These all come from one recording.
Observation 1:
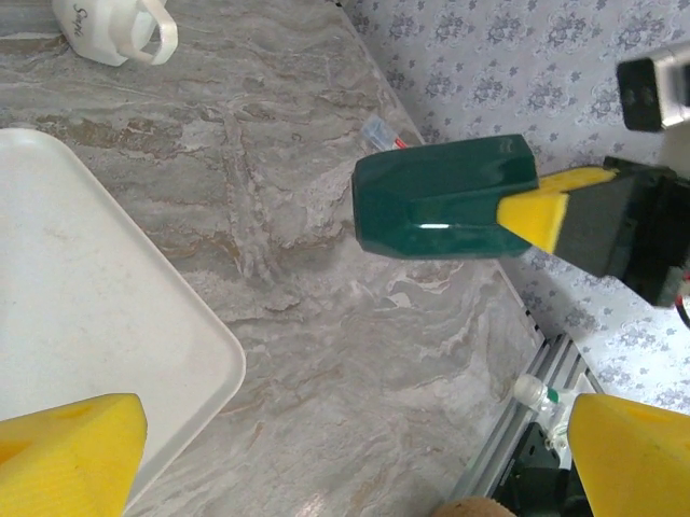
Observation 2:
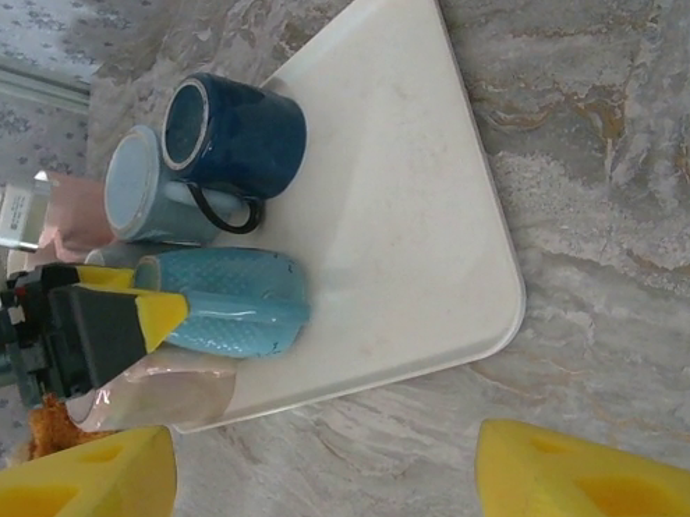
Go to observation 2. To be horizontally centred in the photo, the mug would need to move right.
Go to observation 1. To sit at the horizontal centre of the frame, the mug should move right.
